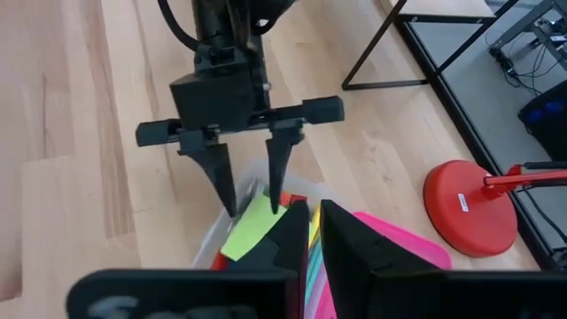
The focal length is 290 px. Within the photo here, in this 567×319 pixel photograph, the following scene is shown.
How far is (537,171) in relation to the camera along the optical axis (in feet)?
1.224

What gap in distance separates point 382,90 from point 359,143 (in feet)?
0.445

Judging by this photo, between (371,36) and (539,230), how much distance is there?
17.77 inches

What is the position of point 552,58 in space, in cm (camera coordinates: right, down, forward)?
(217.0, -83.5, 231.9)

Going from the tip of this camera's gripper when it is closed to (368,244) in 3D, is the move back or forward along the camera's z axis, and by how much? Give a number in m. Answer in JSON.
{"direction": "back", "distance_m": 0.039}

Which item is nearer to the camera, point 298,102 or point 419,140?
point 298,102

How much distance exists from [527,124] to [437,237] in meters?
2.200

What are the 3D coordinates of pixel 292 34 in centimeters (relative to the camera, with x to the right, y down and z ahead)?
(1.3, -22.3, 50.6)

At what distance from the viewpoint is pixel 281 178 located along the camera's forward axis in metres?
0.269

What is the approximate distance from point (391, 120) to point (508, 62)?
8.169 ft

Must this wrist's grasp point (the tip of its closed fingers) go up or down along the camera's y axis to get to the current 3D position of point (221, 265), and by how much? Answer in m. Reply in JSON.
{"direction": "down", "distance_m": 0.087}

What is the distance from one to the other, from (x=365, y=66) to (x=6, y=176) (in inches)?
20.84

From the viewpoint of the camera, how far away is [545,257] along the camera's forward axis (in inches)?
17.58

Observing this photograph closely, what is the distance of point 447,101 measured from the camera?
1.803 ft

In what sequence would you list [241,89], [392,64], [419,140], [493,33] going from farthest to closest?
[493,33] > [392,64] > [419,140] > [241,89]

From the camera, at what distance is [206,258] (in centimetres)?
30.2

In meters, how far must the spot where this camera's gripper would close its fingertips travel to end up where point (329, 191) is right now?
0.291

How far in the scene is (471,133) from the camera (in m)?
0.521

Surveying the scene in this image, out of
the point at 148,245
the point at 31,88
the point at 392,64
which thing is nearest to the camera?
the point at 148,245

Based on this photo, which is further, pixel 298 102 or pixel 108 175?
pixel 298 102

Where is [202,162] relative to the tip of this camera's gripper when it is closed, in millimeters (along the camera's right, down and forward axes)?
(-85, -17, 150)

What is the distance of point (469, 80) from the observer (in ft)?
6.850

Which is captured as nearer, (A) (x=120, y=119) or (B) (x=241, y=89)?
(B) (x=241, y=89)

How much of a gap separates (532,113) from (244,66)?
8.189 feet

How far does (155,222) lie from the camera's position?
0.310 metres

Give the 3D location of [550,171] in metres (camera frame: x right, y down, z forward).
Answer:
(0.341, 0.014, 0.366)

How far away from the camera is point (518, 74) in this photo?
2.229m
